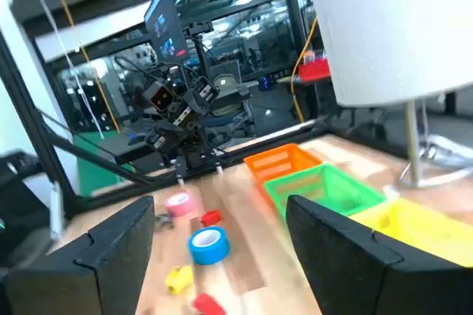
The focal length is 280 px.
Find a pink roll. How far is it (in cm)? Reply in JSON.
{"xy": [180, 204], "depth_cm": 58.2}
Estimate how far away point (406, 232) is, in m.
0.310
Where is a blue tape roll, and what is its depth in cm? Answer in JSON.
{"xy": [208, 246], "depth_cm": 40.7}
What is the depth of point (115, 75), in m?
3.600
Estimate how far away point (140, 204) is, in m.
0.096
